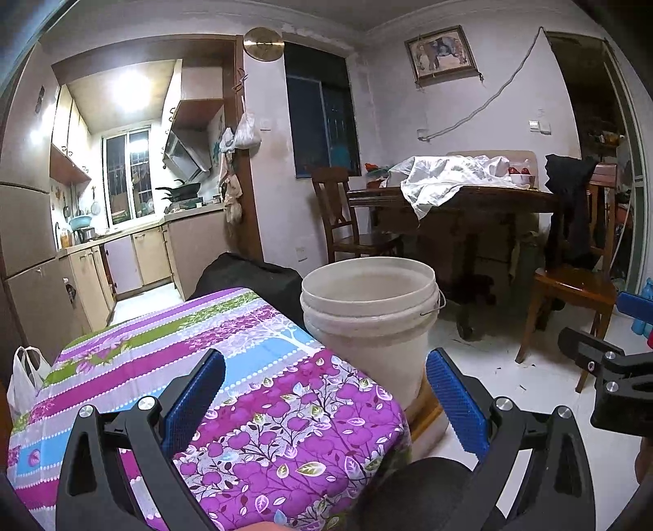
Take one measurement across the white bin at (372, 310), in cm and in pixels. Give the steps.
Real size ≈ 21.0 cm
Edge pixels: (302, 308), (427, 339)
Size in the image = √((427 - 302)² + (339 - 308)²) = 129 px
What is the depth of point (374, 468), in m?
0.173
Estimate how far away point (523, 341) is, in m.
0.805
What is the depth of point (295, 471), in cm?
16.9
